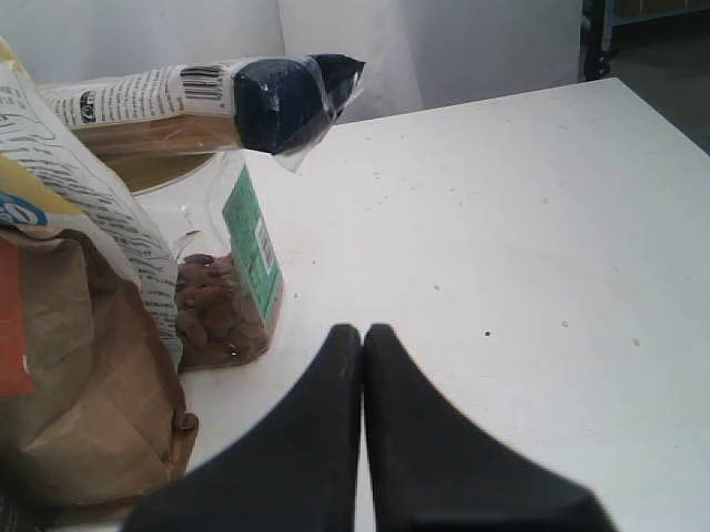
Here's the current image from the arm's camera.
Taking depth into account, the point at (518, 182) and the point at (667, 403) are 25.4 centimeters apart.
Taking depth into account, the point at (279, 466) and the point at (438, 315) are 32.8 centimeters apart.
Taking depth into account, the point at (171, 131) and the point at (152, 111) are 1.2 centimeters apart.
Comparing the point at (279, 466) with the point at (152, 111), the object at greater depth is the point at (152, 111).
The camera's distance to the point at (667, 403) comes out to 30.2 centimeters.
The point at (171, 131) is at a depth of 25.4 centimeters.
